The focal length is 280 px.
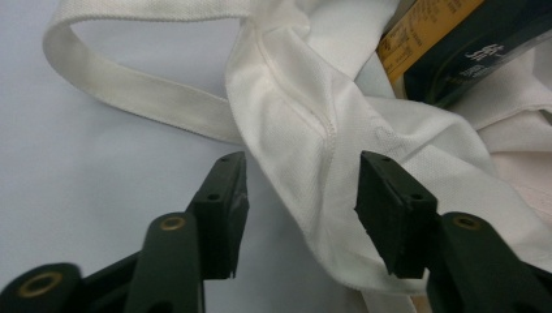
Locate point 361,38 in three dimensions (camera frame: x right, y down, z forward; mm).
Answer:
(46, -64, 152)

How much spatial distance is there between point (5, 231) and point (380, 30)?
213 mm

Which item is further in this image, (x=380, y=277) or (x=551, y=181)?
(x=551, y=181)

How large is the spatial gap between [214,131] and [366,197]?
101mm

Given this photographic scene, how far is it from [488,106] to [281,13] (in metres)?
0.12

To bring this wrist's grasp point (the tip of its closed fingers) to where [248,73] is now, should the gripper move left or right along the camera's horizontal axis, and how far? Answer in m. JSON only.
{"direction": "left", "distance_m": 0.022}

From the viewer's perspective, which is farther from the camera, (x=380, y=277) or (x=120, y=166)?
(x=120, y=166)

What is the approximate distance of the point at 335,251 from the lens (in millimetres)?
90

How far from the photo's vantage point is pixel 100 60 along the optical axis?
15.6cm

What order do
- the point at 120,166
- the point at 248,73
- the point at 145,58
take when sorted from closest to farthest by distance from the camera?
the point at 248,73 < the point at 120,166 < the point at 145,58

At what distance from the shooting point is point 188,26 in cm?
18.5

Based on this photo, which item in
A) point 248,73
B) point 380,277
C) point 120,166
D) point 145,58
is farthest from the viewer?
point 145,58

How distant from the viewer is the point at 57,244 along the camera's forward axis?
134 millimetres

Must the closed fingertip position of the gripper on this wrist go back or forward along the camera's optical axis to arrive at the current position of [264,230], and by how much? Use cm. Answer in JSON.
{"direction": "forward", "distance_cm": 4.2}

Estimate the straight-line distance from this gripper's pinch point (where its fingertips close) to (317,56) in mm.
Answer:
52

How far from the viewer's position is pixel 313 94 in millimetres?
118

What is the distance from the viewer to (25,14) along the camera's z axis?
0.17 meters

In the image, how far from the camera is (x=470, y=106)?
0.15 meters

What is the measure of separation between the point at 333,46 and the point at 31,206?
0.17 m

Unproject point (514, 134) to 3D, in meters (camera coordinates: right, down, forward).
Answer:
(0.120, -0.011, 0.140)

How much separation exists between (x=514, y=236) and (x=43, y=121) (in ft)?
0.76

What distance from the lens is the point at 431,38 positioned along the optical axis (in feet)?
0.40

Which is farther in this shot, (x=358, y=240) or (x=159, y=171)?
(x=159, y=171)

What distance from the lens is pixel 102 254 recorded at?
0.447ft

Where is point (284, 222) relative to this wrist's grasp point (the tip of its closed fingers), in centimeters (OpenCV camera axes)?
(-0.5, 2.9, 4.5)

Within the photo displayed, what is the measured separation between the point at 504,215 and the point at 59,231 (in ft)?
0.67

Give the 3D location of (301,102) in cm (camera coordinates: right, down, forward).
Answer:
(1.0, -2.3, 11.7)
